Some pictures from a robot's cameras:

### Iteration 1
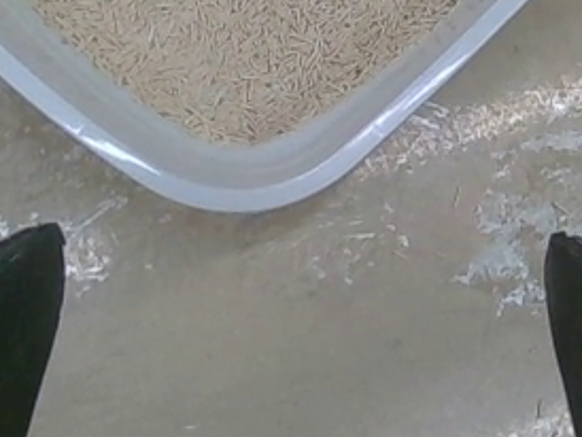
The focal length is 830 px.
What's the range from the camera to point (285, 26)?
36.9 cm
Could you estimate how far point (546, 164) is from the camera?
37.6 cm
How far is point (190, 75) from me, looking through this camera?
36.7 cm

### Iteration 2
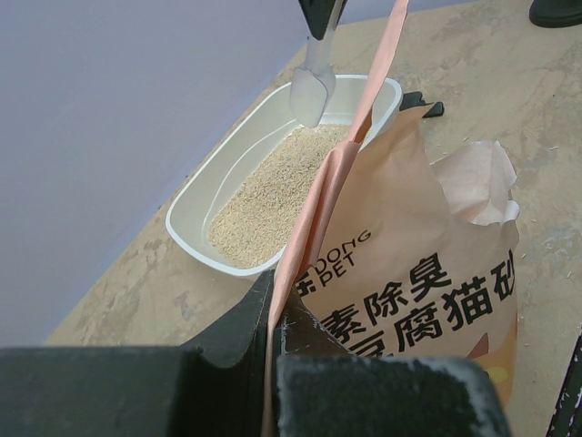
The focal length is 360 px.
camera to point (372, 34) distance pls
78.3 cm
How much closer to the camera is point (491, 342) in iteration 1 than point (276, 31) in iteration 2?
52.3 cm

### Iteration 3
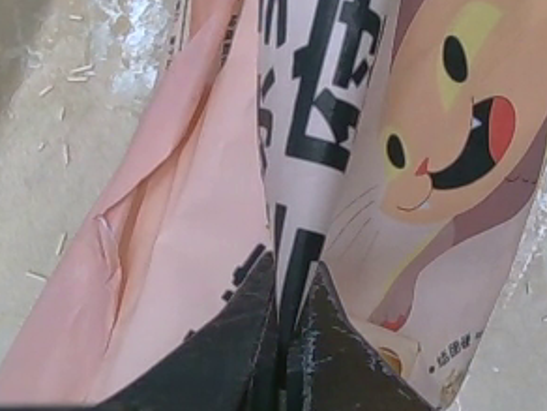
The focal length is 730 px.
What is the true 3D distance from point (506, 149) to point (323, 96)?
7.8 cm
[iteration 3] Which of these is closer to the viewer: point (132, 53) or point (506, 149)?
point (506, 149)
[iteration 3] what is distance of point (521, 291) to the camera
26.5 cm
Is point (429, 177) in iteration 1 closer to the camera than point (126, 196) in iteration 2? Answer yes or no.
yes
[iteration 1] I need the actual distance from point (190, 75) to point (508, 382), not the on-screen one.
19.5 cm
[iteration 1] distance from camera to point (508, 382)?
36.9 cm
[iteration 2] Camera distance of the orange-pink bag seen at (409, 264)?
17.8 cm
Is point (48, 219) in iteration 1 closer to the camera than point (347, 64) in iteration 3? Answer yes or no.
no
